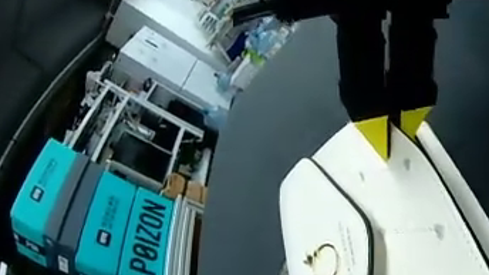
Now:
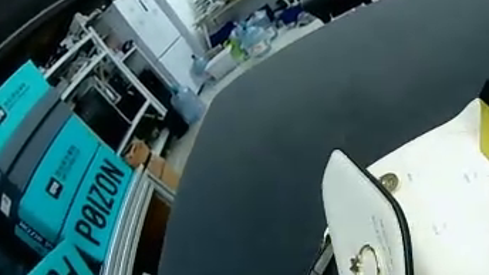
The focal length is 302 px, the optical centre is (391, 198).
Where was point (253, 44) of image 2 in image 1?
[270, 48]
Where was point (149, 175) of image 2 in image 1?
[190, 202]
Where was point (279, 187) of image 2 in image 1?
[266, 203]
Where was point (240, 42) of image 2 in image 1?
[257, 49]
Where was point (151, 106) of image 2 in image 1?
[186, 131]
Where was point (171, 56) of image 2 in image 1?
[193, 80]
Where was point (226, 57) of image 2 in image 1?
[248, 67]
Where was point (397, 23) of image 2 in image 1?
hidden
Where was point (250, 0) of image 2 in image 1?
hidden
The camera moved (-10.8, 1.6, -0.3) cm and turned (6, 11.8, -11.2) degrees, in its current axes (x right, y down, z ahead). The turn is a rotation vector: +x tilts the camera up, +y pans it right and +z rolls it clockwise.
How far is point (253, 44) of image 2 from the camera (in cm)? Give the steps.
Match in image 1: (270, 48)
Lens distortion: too large to triangulate
Depth ≈ 317.7 cm
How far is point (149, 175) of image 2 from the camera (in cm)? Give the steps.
Match in image 1: (190, 202)
Lens distortion: too large to triangulate
Depth ≈ 75.8 cm
